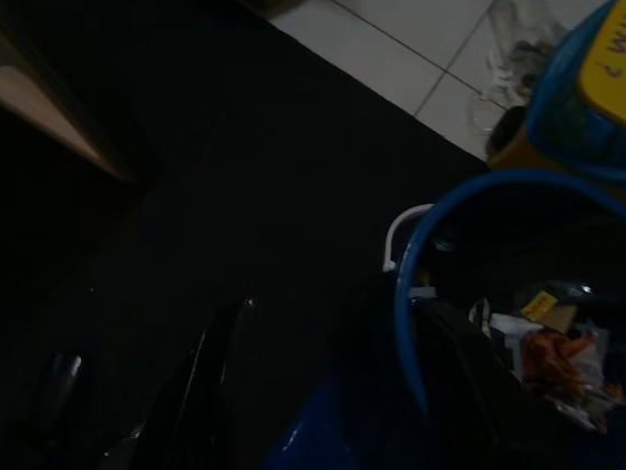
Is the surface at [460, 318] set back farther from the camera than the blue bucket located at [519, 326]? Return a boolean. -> False
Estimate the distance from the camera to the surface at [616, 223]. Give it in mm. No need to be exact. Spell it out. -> Three hundred ninety-eight millimetres.
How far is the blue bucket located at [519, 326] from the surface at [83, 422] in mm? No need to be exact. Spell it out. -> Five hundred thirty-two millimetres.
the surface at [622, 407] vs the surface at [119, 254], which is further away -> The surface at [119, 254].
